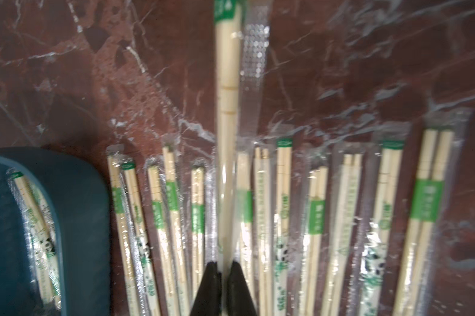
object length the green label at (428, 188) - 2.7 cm
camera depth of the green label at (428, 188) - 13.4 cm
